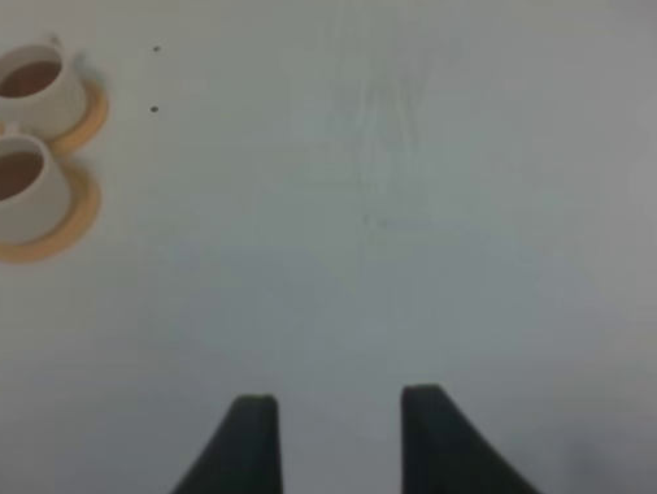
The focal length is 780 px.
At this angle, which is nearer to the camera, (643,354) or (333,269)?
(643,354)

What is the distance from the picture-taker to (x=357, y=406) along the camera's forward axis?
1.311 ft

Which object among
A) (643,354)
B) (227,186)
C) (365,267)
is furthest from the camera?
(227,186)

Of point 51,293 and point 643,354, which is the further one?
point 51,293

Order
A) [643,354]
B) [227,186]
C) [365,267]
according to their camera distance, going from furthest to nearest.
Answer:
1. [227,186]
2. [365,267]
3. [643,354]

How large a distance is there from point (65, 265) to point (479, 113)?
0.917 ft

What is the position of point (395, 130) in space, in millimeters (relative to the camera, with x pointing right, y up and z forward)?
(44, 76, 513)

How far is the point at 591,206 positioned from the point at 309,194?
0.545 feet

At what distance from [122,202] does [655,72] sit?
1.167 ft

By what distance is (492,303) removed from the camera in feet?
1.41

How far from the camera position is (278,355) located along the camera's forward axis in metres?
0.42

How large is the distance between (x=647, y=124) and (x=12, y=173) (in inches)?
15.46

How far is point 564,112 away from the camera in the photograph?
50.8cm

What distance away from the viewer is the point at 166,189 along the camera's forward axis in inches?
19.72

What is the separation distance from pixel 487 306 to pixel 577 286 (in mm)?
49

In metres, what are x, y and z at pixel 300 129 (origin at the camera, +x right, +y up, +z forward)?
(-0.019, 0.079, 0.522)

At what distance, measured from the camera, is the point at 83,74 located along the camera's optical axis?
57.8 cm

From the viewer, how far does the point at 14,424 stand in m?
0.11

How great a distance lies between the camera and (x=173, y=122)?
53.8 centimetres

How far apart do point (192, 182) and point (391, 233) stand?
0.14 meters

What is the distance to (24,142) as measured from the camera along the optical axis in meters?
0.47

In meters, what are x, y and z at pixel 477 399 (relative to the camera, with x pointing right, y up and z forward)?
(0.074, -0.076, 0.396)
